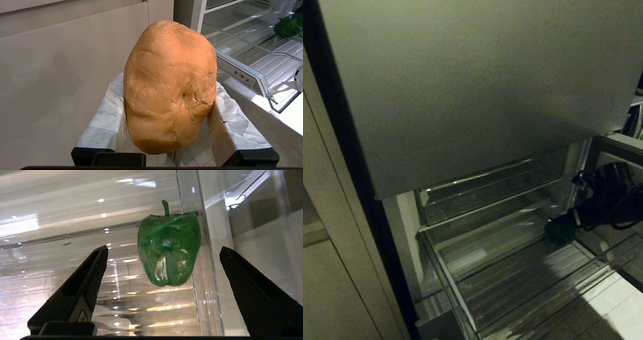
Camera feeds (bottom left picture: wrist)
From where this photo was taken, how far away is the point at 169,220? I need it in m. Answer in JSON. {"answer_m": 0.154}
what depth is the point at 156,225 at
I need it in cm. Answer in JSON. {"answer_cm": 15.4}
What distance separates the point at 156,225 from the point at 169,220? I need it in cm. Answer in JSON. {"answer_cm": 1.4}
